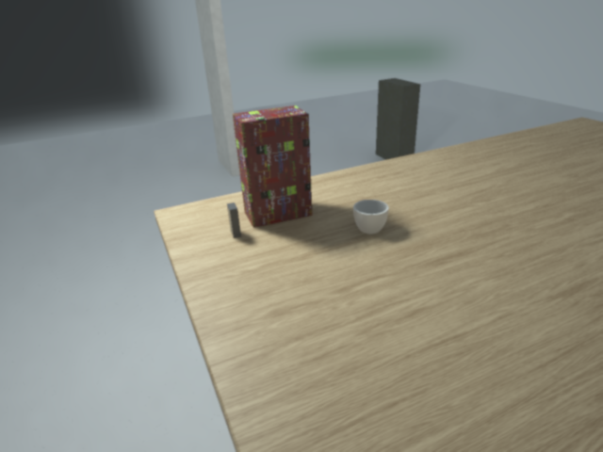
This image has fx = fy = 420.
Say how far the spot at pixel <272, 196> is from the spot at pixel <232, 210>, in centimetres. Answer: 9
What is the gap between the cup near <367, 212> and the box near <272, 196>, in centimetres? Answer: 10
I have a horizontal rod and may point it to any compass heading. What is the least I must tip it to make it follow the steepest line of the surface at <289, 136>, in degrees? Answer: 90
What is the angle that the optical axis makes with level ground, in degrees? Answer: 29
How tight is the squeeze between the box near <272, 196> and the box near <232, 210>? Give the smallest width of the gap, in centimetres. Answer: 3
